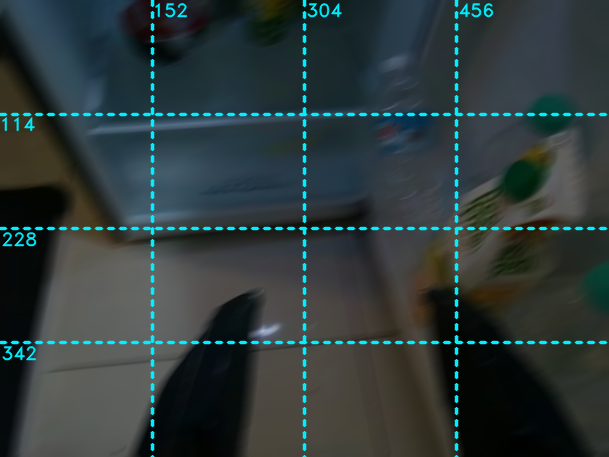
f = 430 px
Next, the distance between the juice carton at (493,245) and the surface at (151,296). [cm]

58.9 centimetres

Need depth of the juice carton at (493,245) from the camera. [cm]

28.5 centimetres

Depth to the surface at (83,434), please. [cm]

59.6 centimetres

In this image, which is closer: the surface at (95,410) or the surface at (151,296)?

The surface at (95,410)

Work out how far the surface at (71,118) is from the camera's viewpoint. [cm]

50.8 centimetres

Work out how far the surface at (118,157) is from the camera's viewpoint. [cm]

59.4 centimetres

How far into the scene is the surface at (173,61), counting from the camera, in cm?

58.9 centimetres

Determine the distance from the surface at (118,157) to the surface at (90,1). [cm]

22.4 centimetres

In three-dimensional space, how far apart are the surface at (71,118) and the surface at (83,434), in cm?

43.8 centimetres

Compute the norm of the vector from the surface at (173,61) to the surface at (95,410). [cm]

51.8 centimetres

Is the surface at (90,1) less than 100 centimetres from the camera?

Yes

